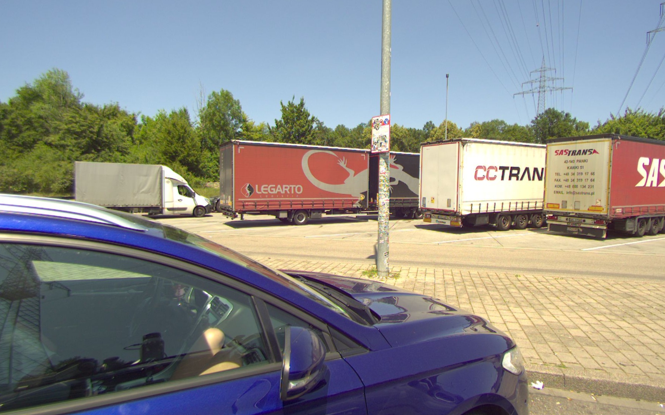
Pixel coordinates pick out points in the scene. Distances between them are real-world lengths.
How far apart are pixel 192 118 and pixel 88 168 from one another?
26.4 metres

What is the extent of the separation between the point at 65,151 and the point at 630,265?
42.1 metres

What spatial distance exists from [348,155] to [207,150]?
2916cm

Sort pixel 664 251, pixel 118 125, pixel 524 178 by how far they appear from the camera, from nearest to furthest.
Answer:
1. pixel 664 251
2. pixel 524 178
3. pixel 118 125

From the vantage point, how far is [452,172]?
1602 centimetres

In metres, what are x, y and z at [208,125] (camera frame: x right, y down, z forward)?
(-13.61, -8.70, 40.59)

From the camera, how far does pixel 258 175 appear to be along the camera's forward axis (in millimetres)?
17891

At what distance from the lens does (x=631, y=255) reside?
34.0 ft

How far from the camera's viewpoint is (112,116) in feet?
142

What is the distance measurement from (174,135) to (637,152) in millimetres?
35919

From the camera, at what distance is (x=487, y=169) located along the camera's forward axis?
16680mm

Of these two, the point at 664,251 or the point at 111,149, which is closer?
the point at 664,251

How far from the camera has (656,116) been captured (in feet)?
120

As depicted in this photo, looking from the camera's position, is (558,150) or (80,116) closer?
(558,150)

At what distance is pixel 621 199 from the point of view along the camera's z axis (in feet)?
49.1

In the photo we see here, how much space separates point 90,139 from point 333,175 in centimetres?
2935

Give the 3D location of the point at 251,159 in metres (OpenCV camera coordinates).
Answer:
(-3.87, -2.21, 17.73)

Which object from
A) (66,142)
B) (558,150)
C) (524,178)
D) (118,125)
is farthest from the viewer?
(118,125)

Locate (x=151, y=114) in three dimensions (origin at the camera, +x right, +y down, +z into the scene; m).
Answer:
(-21.41, -10.64, 43.83)

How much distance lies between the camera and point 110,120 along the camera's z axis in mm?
39178

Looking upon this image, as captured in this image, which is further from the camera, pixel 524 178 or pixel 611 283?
pixel 524 178

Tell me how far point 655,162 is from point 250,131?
36189mm

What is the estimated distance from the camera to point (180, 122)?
3735 cm
